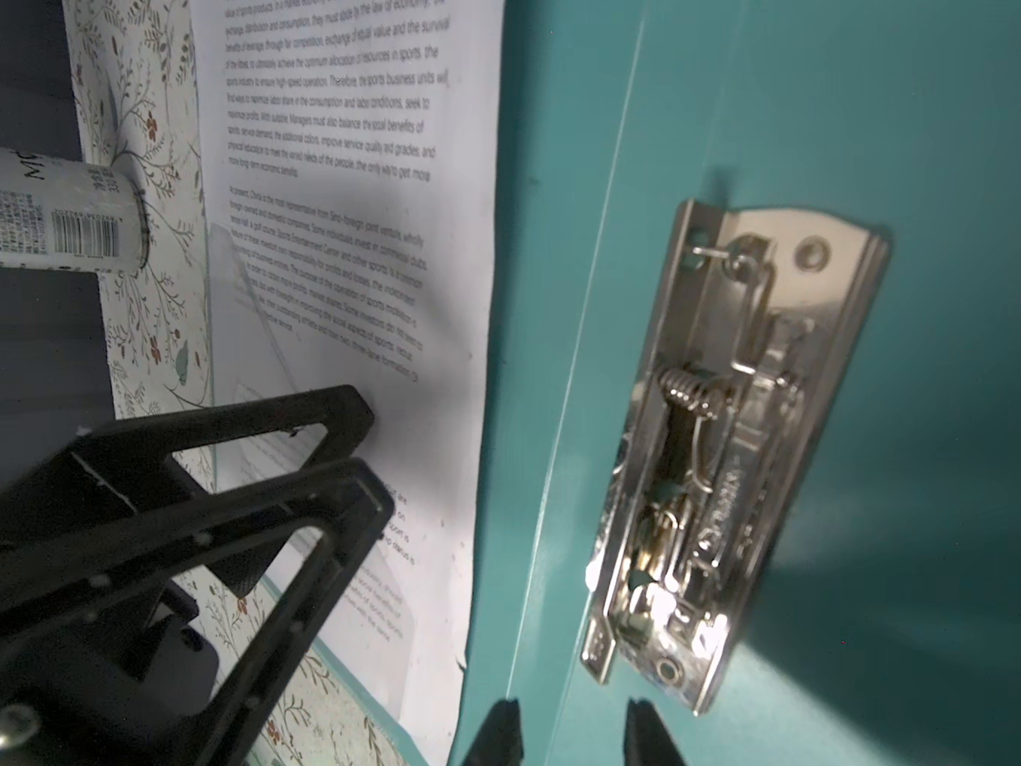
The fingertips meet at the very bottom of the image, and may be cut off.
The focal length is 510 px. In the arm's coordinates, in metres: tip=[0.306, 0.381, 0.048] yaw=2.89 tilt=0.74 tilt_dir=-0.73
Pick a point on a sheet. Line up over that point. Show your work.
Sheet: at (346, 95)
Where the gripper would land: (652, 651)
Error right in the image ≈ -0.111 m
Error up in the image ≈ 0.142 m
Image right, in the arm's axes = (cos(yaw), sin(yaw)) = (cos(2.89), sin(2.89)) = (-0.969, 0.249)
Image up, in the arm's axes = (-sin(yaw), cos(yaw)) = (-0.249, -0.969)
Move = error right × image right + error up × image up = -0.111 × (-0.969, 0.249) + 0.142 × (-0.249, -0.969) = (0.072, -0.165) m
Goal = tip + move = (0.306, 0.381) + (0.072, -0.165) = (0.378, 0.216) m
Distance to move = √(0.072² + (-0.165)²) = 0.180 m
Already lined up (within 0.02 m)? 0.180 ≥ 0.02, so no
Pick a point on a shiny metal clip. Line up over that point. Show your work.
Shiny metal clip: at (767, 286)
Where the gripper would land: (652, 651)
Error right in the image ≈ 0.023 m
Error up in the image ≈ 0.076 m
Image right, in the arm's axes = (cos(yaw), sin(yaw)) = (cos(2.89), sin(2.89)) = (-0.969, 0.249)
Image up, in the arm's axes = (-sin(yaw), cos(yaw)) = (-0.249, -0.969)
Move = error right × image right + error up × image up = 0.023 × (-0.969, 0.249) + 0.076 × (-0.249, -0.969) = (-0.041, -0.068) m
Goal = tip + move = (0.306, 0.381) + (-0.041, -0.068) = (0.265, 0.313) m
Distance to move = √((-0.041)² + (-0.068)²) = 0.079 m
Already lined up (within 0.02 m)? 0.079 ≥ 0.02, so no
